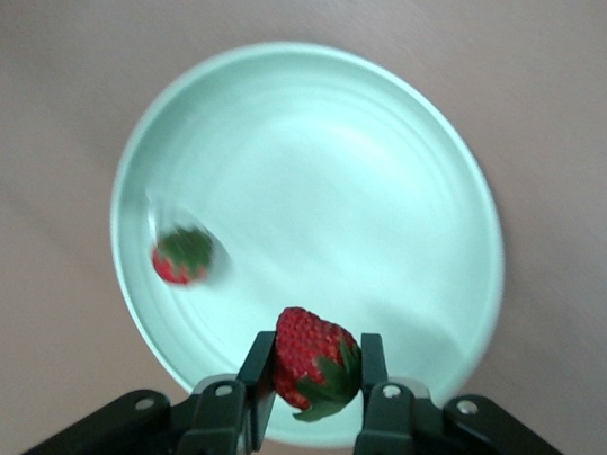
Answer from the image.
Q1. Is the strawberry @ [318, 357] narrow enough for the fingers, given they open to 1 centimetre? (yes/no)
A1. no

Q2. Down or up in the picture: which way must the strawberry @ [318, 357] go to end up at the plate @ [344, 199]?
A2. up

Q3. If the robot picked up the strawberry @ [318, 357] and set it down at the plate @ [344, 199], would the object move farther from the camera or closer to the camera?
A3. farther

